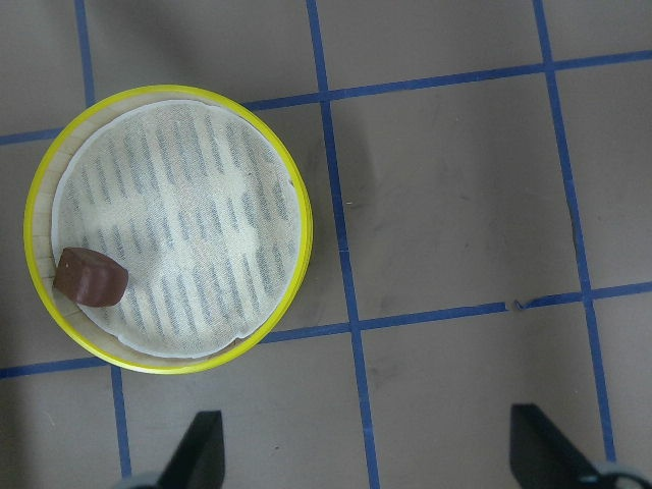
**Question:** At what distance from the camera does point (466, 474) appear in centimeters? Round it.
**Answer:** 47

**Question:** At what distance from the camera does point (621, 311) appear in centimeters? Round it.
**Answer:** 47

**Question:** At what distance from the camera does point (339, 427) appear in centimeters? Round it.
**Answer:** 47

**Question:** At what distance from the camera does point (479, 220) appear in centimeters? Round it.
**Answer:** 48

**Question:** At what distance from the camera does point (71, 209) appear in centimeters? Round it.
**Answer:** 40

**Question:** At what distance from the camera does point (129, 25) appear in centimeters? Round it.
**Answer:** 49

**Question:** Distance of point (129, 25) relative to point (466, 474) in centimeters? Round it.
**Answer:** 57

